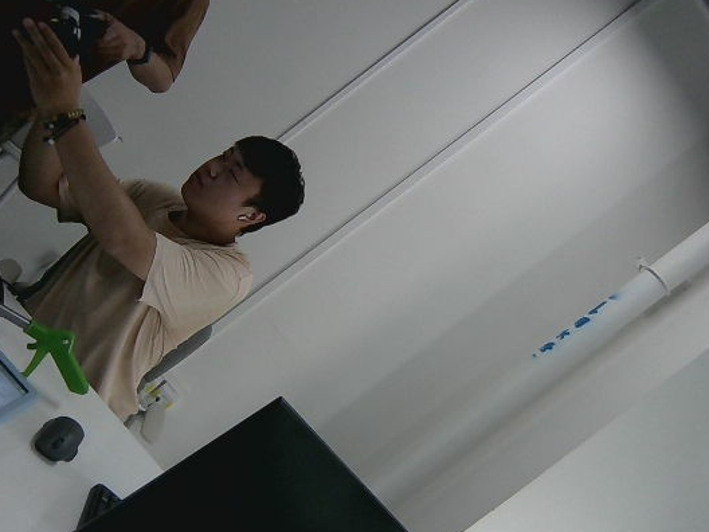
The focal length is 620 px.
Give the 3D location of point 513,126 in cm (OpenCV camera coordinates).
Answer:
(63.5, -55.5, 246.5)

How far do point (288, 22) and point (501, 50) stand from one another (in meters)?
0.84

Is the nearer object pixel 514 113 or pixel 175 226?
pixel 175 226

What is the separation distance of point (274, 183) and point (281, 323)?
1205 millimetres

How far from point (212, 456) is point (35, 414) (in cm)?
54.5

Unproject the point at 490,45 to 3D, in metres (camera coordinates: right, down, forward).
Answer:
(0.536, -0.868, 2.437)

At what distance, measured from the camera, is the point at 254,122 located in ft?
8.05

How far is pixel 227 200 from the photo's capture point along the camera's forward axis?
4.552ft

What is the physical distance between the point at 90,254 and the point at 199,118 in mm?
1107

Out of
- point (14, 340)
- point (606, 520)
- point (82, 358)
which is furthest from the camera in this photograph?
point (606, 520)

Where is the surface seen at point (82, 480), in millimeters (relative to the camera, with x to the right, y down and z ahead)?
(-456, 360, 1056)

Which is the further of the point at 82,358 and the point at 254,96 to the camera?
the point at 254,96

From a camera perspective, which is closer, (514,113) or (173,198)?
(173,198)

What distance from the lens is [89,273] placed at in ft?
4.78

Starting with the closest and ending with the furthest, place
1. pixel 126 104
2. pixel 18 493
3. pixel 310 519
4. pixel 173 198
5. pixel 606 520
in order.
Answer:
pixel 310 519 → pixel 18 493 → pixel 173 198 → pixel 606 520 → pixel 126 104

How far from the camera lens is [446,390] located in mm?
2560

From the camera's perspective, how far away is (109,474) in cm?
112.5

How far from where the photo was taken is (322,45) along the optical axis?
95.71 inches

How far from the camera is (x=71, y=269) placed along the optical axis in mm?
1488

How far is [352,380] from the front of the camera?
2.55 metres

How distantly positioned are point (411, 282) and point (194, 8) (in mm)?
1302

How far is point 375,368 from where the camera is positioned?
254.8cm

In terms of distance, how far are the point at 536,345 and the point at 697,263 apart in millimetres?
697
